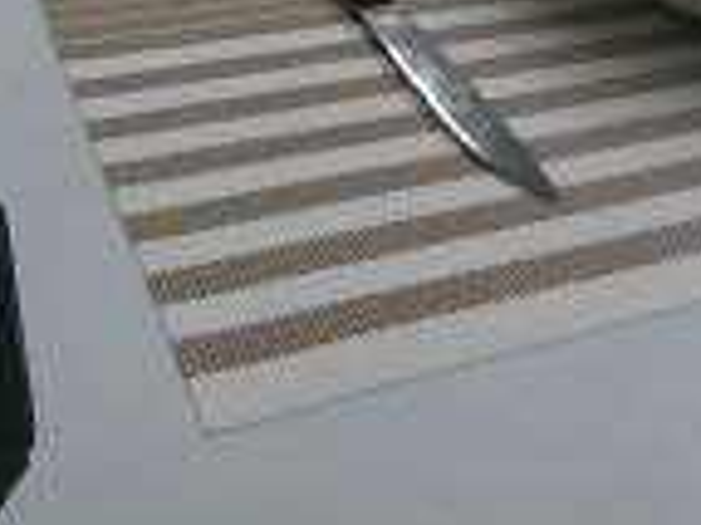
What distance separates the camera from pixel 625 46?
0.32 m

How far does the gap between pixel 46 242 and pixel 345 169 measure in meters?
0.07

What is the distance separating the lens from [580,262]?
231mm

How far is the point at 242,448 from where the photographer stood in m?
0.19

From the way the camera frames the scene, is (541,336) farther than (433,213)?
No

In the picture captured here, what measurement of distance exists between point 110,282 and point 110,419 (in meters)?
0.04

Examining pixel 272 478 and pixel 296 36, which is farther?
pixel 296 36

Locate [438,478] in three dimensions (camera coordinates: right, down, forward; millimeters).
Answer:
(16, 37, 184)

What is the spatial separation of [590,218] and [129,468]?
0.12 meters

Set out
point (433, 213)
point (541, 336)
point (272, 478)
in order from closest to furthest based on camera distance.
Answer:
point (272, 478)
point (541, 336)
point (433, 213)

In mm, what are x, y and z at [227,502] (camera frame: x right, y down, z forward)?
(-20, 40, 180)

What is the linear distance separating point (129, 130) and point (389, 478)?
0.13m

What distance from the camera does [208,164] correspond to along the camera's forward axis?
0.26 meters

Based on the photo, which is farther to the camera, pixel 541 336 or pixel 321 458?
pixel 541 336

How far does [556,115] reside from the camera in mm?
282

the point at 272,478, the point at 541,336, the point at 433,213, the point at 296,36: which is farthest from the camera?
the point at 296,36

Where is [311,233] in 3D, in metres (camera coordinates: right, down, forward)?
(-0.008, -0.007, 0.240)

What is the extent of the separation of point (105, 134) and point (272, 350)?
9.3 cm

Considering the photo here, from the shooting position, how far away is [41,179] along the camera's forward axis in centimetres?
25.7

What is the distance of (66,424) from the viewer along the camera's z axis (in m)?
0.19

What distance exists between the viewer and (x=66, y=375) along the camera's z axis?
204 millimetres

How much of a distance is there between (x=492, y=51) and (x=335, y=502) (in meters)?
0.17

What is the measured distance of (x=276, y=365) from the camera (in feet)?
0.68
